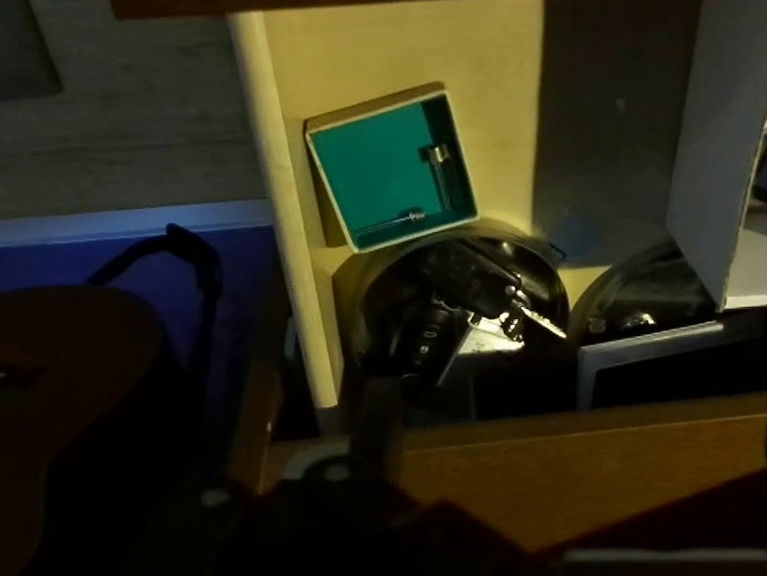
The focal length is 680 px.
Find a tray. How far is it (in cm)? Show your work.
Pixel: (383, 170)
Opposite edges: (325, 189), (460, 150)
Size in the image = sqrt((460 - 325)^2 + (189 - 150)^2) = 141 px
Actual size ≈ 7.2 cm
Distance = focal length * actual size / size in the image = 680 * 7.2 / 141 = 34.7 cm
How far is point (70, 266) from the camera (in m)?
1.235
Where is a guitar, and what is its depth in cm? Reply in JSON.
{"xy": [87, 388], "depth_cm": 70.8}
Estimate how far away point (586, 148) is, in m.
0.364
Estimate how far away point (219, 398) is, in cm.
89.2
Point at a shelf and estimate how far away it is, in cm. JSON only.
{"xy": [527, 481], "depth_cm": 33.7}
